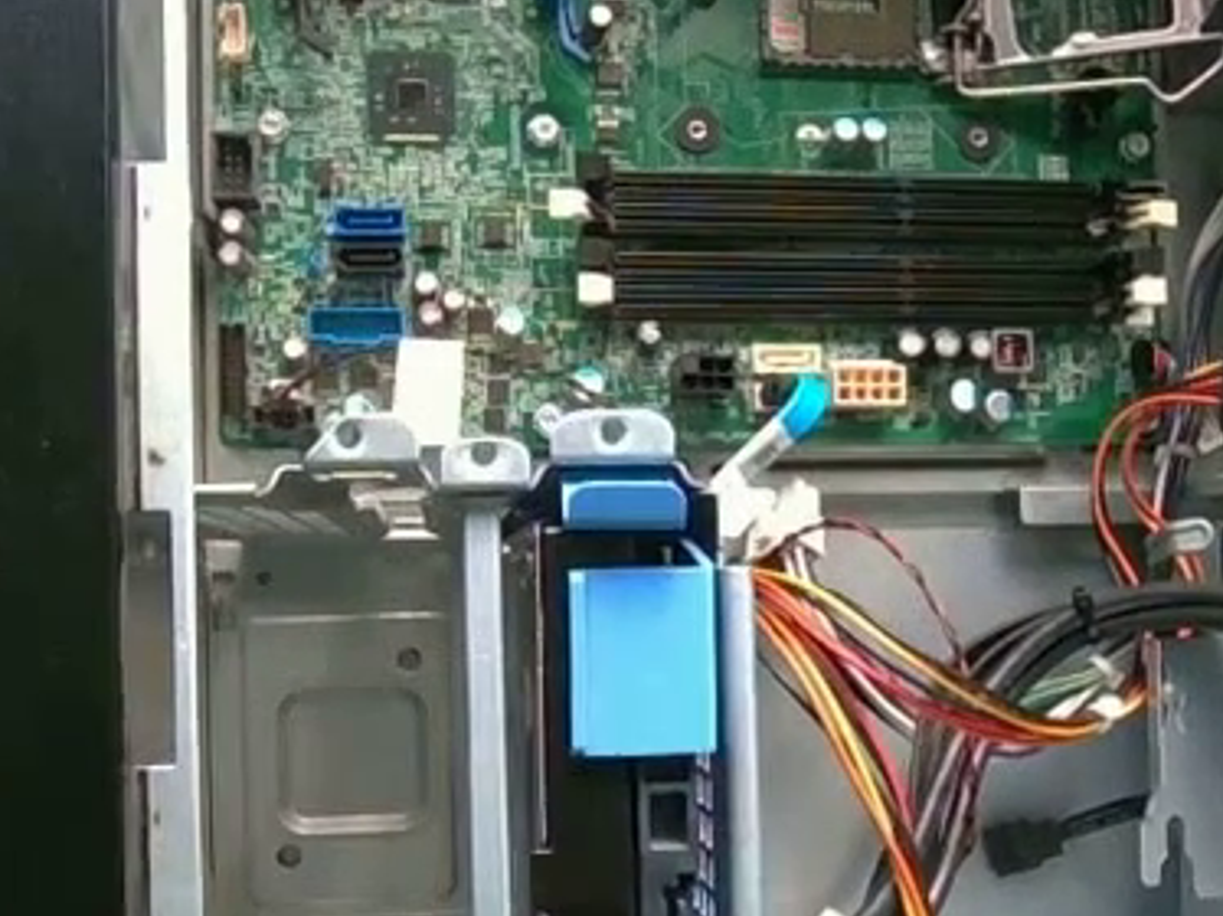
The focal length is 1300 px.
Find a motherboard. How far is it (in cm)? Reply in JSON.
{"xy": [590, 119], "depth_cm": 32.3}
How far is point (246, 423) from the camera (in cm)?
31.1
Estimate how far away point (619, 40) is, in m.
0.324
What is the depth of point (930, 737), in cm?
29.2
